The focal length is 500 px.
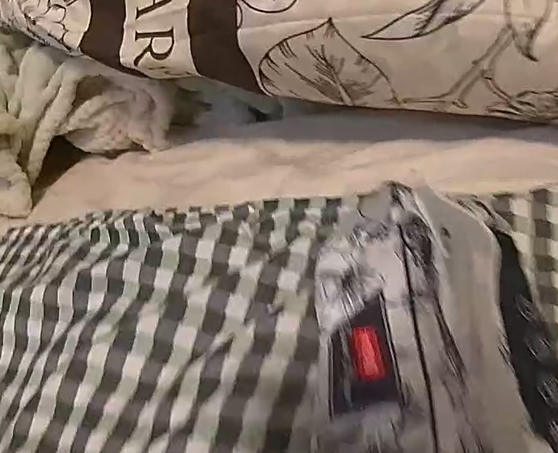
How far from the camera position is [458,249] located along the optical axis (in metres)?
0.120

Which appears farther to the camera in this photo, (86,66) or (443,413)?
(86,66)

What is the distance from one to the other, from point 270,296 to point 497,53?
182mm

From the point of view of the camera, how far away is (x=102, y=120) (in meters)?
0.461

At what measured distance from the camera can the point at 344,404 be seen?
0.486 feet

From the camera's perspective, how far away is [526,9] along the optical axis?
0.774 feet

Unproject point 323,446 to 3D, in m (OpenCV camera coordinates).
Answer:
(0.012, 0.068, 0.144)

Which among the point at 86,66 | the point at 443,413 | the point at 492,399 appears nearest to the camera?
the point at 492,399

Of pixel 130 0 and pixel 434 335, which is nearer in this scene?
pixel 434 335

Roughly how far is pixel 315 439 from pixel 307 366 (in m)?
0.041

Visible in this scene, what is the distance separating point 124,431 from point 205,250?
10.5 centimetres

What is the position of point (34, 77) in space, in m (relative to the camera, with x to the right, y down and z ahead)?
(-0.246, -0.159, 0.439)

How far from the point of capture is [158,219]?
0.989 ft

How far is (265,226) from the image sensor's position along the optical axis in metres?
0.272

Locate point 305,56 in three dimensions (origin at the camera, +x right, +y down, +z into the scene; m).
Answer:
(0.011, -0.106, 0.297)

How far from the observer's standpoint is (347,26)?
275 millimetres

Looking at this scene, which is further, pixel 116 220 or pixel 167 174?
pixel 167 174

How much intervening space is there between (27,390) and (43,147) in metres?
0.313

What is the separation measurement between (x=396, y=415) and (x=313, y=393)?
0.049 m

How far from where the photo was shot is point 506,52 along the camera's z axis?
0.251 m

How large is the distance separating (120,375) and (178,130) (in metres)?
0.308

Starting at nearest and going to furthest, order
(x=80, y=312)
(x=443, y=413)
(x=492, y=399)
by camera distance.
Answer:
1. (x=492, y=399)
2. (x=443, y=413)
3. (x=80, y=312)

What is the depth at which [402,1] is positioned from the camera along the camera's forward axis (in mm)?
257
